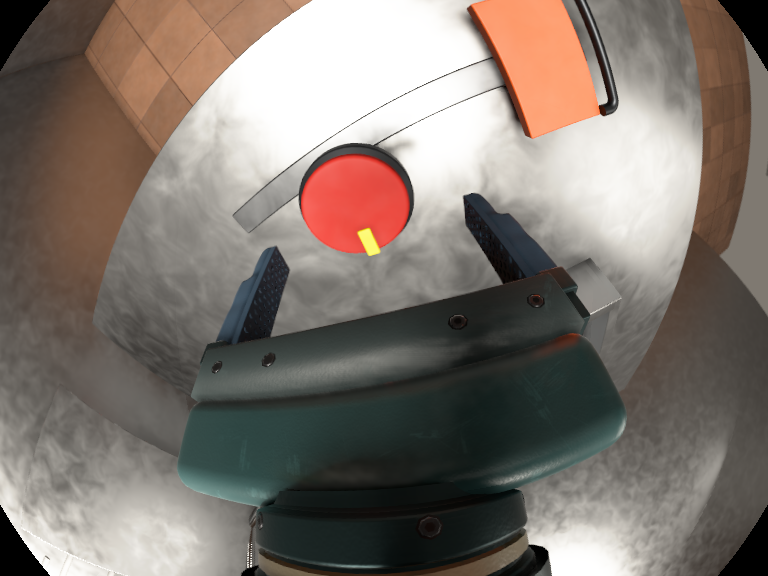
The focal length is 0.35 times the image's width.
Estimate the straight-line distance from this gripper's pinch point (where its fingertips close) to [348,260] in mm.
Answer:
165

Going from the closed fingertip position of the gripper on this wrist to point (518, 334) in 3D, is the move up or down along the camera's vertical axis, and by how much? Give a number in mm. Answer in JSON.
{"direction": "down", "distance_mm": 42}

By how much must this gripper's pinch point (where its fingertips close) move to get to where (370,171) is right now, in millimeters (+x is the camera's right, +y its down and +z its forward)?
(-3, -66, 58)

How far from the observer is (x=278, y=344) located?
0.227 ft

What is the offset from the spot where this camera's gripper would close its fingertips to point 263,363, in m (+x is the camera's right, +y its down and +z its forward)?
(-0.025, 0.052, -0.084)

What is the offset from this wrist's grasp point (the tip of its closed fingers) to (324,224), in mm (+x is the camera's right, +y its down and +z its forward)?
(-48, -28, 91)

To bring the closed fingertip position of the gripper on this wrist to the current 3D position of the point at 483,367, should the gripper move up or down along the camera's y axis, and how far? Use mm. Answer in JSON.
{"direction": "down", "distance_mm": 48}

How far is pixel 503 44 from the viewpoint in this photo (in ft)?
0.427

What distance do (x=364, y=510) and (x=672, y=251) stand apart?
630 mm

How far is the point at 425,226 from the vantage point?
28.2cm

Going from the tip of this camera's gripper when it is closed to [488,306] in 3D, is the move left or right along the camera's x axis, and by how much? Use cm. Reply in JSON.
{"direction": "right", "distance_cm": 3.3}

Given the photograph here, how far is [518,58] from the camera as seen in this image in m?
0.137

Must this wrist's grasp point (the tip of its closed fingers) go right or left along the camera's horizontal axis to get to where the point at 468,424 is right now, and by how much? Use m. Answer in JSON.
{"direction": "right", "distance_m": 0.023}

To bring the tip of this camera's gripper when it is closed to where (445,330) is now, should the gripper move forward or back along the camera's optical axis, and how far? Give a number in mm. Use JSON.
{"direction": "back", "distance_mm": 90}

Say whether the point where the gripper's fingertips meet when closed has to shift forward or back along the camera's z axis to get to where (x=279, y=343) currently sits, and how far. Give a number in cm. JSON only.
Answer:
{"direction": "back", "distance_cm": 8.0}

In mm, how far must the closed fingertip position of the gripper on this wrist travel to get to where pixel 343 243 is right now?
111

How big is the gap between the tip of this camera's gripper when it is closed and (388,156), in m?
0.105

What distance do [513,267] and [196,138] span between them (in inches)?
11.92

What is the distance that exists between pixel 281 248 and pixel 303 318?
12.3 centimetres

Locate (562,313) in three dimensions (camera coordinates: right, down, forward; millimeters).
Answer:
(42, 6, 53)
